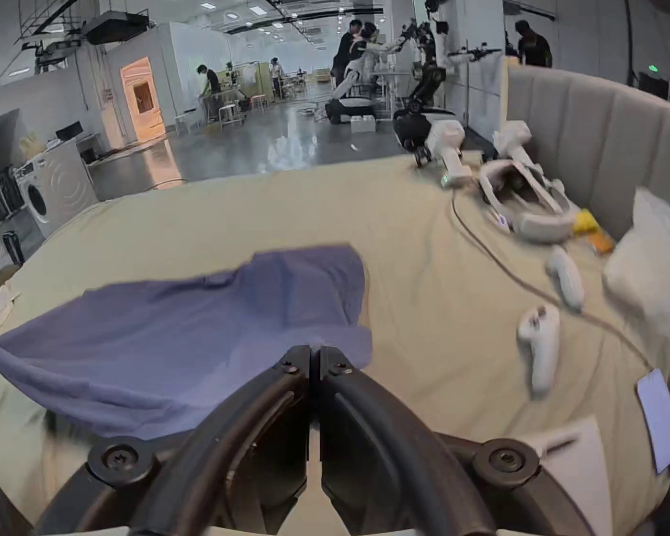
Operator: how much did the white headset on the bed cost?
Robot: Can't tell its price from a photo.
Operator: From the camera's viewpoint, is the surface at (497, 62) closer in than the shirt at (181, 336)?
Robot: no
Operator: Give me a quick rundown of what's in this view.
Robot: The gripper is over a bed with a pale yellow sheet, with a bluish-purple garment lying on the left and a white headset, controllers and a cable on the right. Behind the bed is a big open room with a shiny grey floor, a white front-load washer, an orange door and several people. There's also robot hardware standing near the far side of the bed.
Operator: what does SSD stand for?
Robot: Solid-state drive
